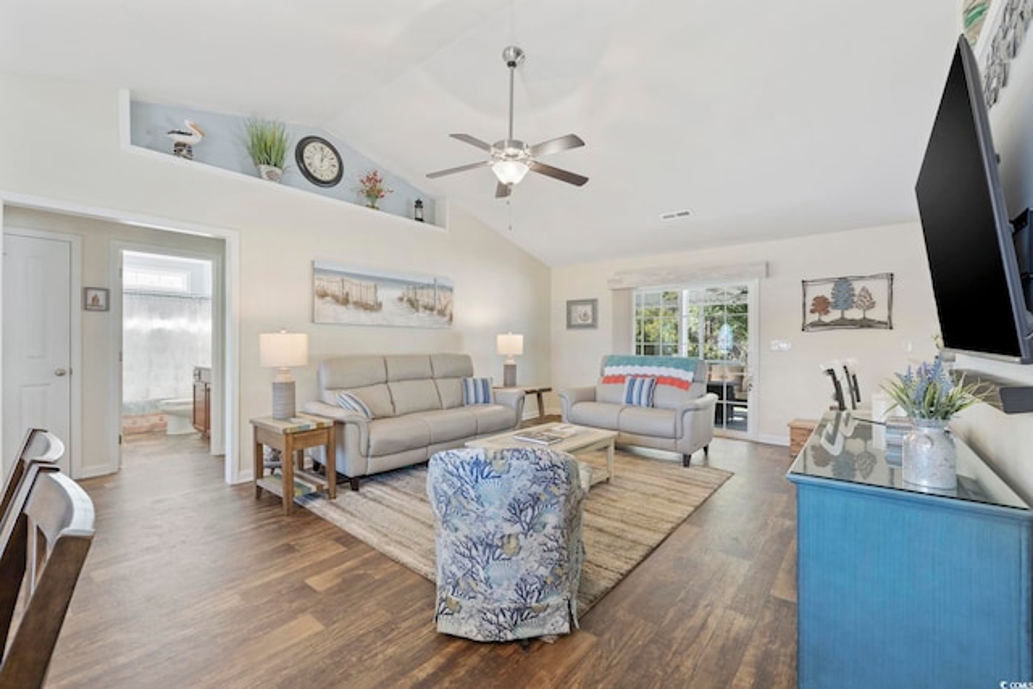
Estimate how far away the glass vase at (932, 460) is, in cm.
120.2
